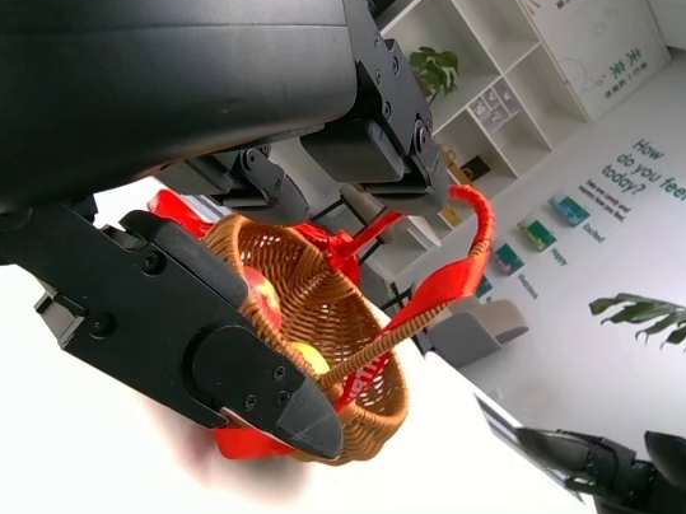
Estimate, in the real 3D scene, the distance from the spot at pixel (33,335) to the spot at pixel (396,505).
327 mm.

Relative to the camera, is the spot at pixel (685,417) farther off than the spot at pixel (611,55)? True or false?
False.

Is the spot at pixel (396,505) or is the spot at pixel (505,32) the farther one from the camera?
The spot at pixel (505,32).

Could you estimate how far the spot at pixel (33,335) is from the camera?
280 mm.

What's the straight distance from the spot at pixel (611,55) over to the spot at pixel (186,71)?
4288 mm.

So is the spot at pixel (102,260) further from the camera than 200 mm, would you say? True or false?
False.

Is the spot at pixel (186,71) at less than 30 mm from the camera? True or false?
False.

Distance of the spot at pixel (685,417) relative to the spot at pixel (102,260)?
2906 mm.

